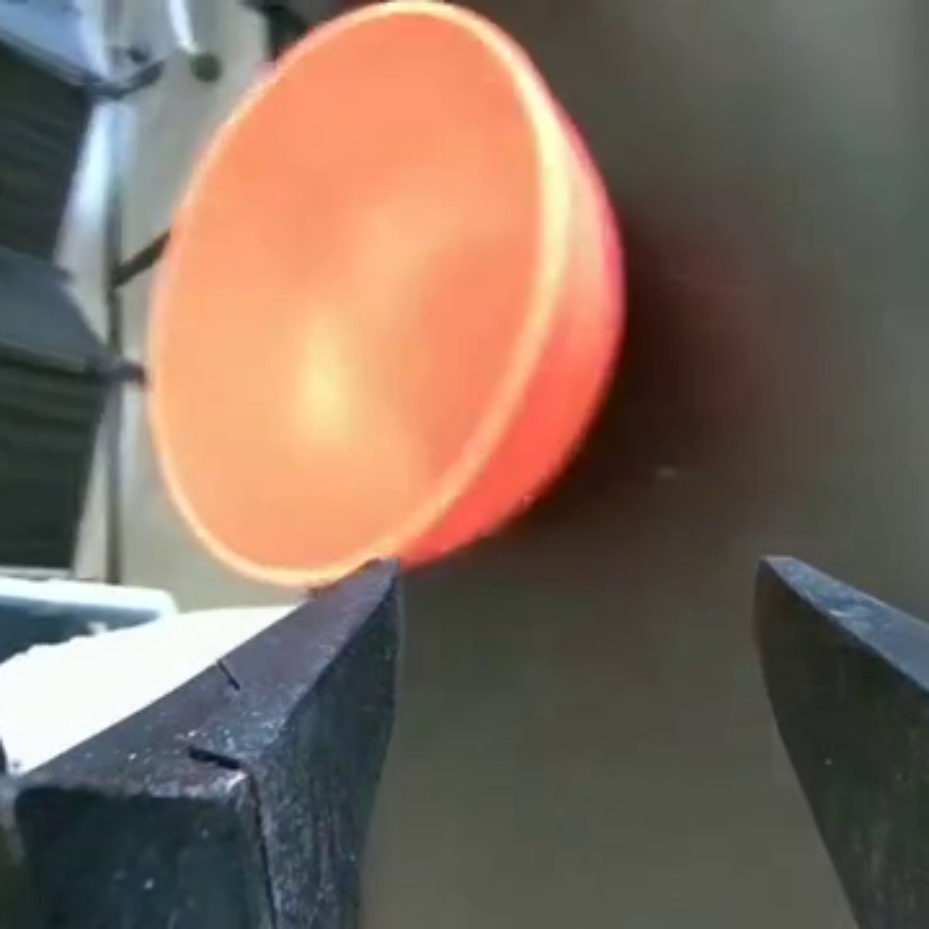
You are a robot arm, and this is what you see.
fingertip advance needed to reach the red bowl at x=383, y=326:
18.0 cm
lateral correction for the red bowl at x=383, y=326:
left
